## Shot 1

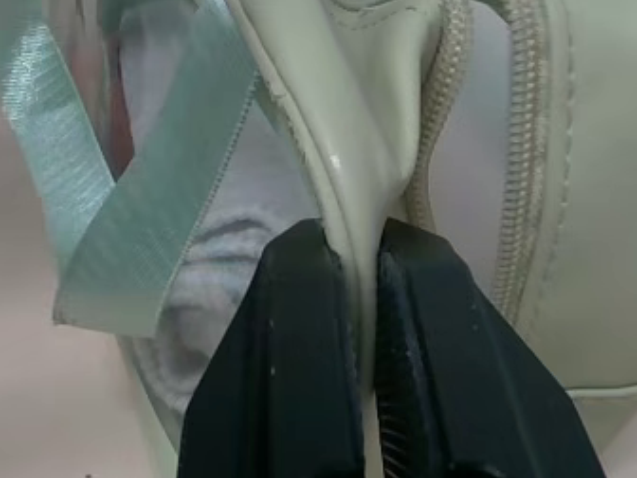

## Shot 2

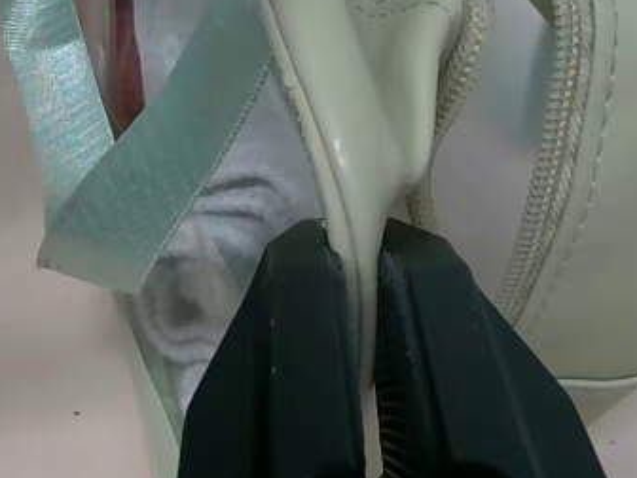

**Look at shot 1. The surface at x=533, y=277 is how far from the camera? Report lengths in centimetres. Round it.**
11

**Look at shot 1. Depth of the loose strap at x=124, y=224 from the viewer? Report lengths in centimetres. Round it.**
14

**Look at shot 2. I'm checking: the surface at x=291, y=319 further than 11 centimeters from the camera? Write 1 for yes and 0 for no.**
0

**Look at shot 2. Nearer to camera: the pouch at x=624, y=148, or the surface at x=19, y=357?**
pouch at x=624, y=148

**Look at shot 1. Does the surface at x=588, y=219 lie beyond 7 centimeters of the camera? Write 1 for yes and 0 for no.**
1

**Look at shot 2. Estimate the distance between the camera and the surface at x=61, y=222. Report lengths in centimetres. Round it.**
15

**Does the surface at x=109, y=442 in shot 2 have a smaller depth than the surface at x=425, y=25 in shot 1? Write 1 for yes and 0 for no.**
0

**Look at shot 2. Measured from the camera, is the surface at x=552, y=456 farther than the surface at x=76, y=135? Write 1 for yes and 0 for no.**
0

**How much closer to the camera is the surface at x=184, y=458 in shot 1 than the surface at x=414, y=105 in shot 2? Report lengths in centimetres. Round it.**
3

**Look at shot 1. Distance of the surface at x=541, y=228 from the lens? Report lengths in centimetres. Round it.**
11

